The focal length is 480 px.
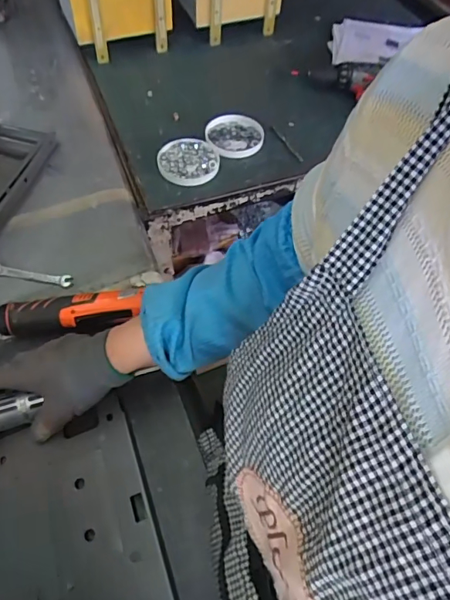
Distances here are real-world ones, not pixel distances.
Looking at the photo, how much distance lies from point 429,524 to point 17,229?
2.209ft

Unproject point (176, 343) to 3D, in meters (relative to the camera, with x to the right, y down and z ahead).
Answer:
(-0.047, 0.042, 0.470)

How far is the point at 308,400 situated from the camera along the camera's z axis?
0.834 feet

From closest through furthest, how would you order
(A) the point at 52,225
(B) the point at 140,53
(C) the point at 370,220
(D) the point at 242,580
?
(C) the point at 370,220 → (D) the point at 242,580 → (A) the point at 52,225 → (B) the point at 140,53

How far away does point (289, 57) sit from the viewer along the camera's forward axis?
1.092m

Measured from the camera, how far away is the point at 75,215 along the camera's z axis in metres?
0.713

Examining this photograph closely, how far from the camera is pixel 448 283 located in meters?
0.204

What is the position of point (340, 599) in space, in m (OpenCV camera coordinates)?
(0.052, 0.134, 0.226)

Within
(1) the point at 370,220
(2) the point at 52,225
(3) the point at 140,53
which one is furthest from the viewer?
(3) the point at 140,53

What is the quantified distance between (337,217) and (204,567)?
386 mm

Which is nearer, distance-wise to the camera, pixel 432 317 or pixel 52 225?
pixel 432 317

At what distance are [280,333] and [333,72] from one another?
2.771 feet

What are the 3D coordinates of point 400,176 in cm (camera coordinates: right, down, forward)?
(8.4, -5.9, 22.4)

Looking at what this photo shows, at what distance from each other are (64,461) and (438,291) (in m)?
0.451

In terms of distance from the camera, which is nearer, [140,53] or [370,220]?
[370,220]

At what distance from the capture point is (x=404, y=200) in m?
0.224

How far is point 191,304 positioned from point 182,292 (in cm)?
1.4

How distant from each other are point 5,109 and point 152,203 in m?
0.395

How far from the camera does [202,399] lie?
0.656m

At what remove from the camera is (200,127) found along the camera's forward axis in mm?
853

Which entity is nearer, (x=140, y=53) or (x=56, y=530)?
(x=56, y=530)

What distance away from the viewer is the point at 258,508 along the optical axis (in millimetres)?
306

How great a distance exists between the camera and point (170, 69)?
1.032m
